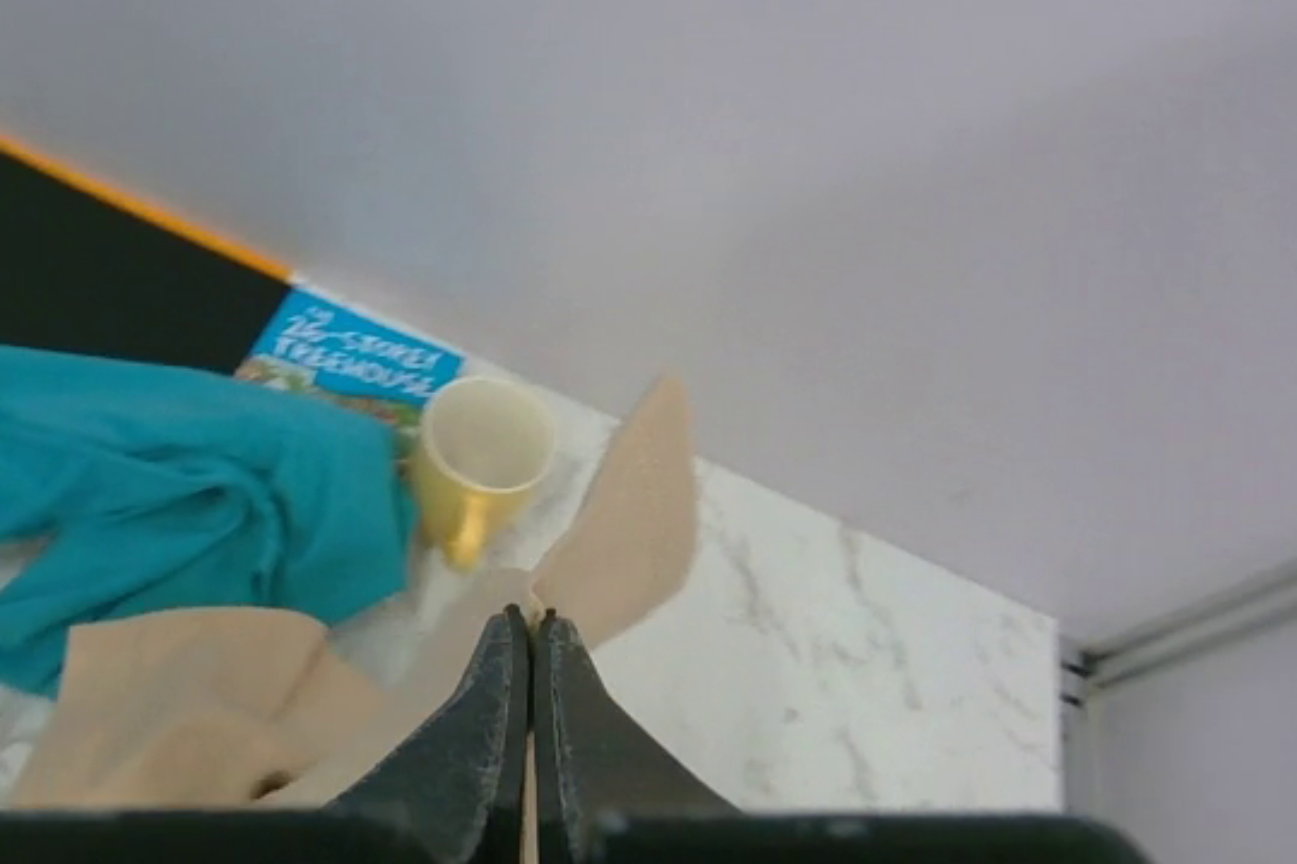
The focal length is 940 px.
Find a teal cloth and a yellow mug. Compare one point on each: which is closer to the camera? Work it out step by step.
Teal cloth: pixel (92, 501), depth ~ 50.3 cm
Yellow mug: pixel (475, 458), depth ~ 59.3 cm
Depths: 50.3 < 59.3
Answer: teal cloth
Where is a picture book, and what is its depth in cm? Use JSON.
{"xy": [345, 357], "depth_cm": 64.0}
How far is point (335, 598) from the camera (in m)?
0.540
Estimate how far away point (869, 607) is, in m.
0.711
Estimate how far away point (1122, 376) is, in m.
0.561
